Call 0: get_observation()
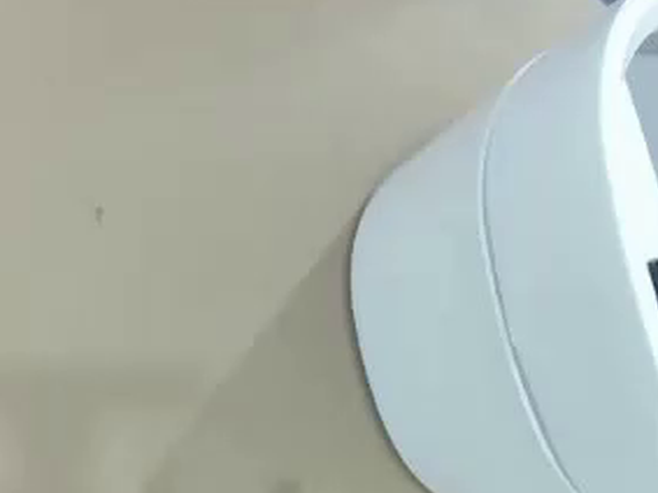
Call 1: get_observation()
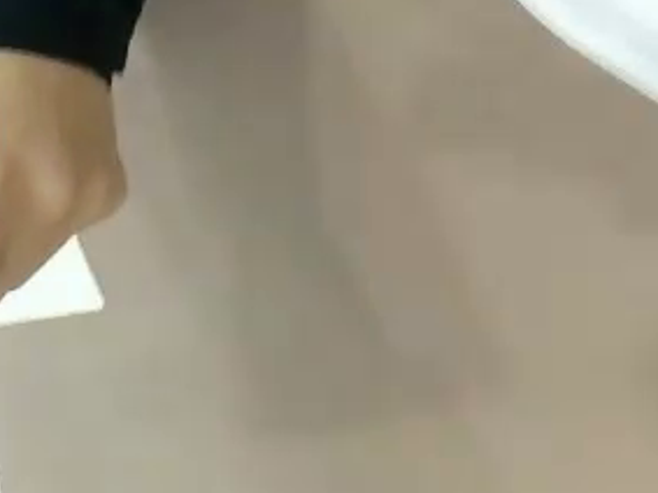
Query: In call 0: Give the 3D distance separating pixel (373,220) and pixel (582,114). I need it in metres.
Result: Approximately 0.110 m.
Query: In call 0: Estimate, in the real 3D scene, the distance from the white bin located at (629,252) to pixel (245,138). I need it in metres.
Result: 0.150 m or so.
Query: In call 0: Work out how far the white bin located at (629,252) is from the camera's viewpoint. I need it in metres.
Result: 0.147 m from the camera.
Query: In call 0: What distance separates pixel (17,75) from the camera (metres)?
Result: Around 0.250 m.
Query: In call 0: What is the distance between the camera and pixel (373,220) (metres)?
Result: Its depth is about 0.261 m.
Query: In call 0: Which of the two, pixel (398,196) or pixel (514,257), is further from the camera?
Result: That's pixel (398,196).
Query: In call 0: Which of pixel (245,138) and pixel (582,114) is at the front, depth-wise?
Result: Pretty sure it's pixel (582,114).
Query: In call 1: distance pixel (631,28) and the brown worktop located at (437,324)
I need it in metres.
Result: Just about 0.213 m.
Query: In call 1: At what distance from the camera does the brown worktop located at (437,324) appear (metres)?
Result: The camera is 0.333 m from the brown worktop located at (437,324).
